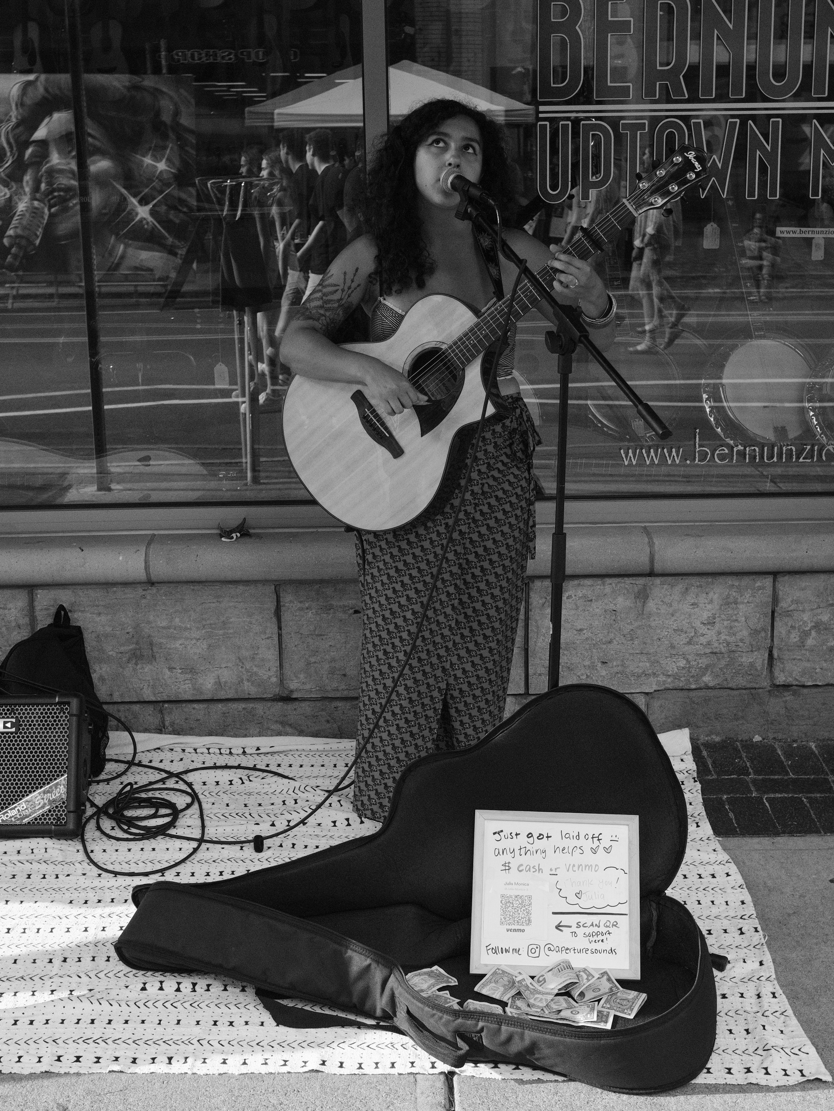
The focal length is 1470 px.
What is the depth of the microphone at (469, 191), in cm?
315.0
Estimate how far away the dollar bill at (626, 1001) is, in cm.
280.5
